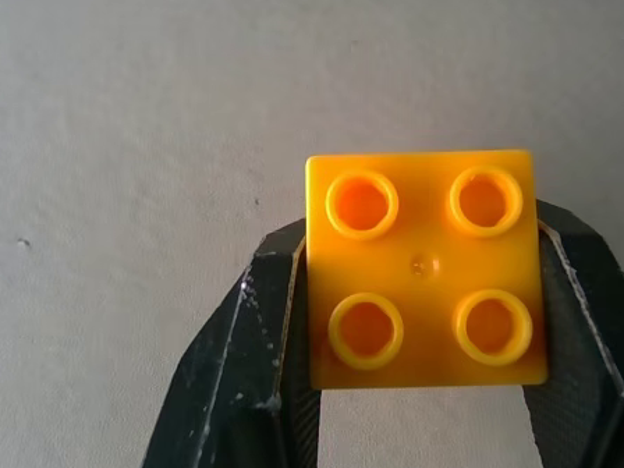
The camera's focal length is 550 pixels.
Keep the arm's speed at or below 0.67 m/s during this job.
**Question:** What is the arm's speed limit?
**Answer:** The arm's speed limit is 0.67 m/s.

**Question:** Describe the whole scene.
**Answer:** A yellow-orange toy brick with four round hollow studs sits between two black gripper fingers. Behind it is a plain, pale grey surface with a few small dark marks.

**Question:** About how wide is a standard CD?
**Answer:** About 12 cm

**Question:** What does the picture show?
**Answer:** It shows a yellow-orange toy brick with four studs between the dark fingers of a gripper.

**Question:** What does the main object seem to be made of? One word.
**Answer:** Plastic

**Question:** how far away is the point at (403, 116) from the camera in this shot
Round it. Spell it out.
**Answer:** Thirteen centimetres.

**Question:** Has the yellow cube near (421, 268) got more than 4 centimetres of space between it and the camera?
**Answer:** Yep.

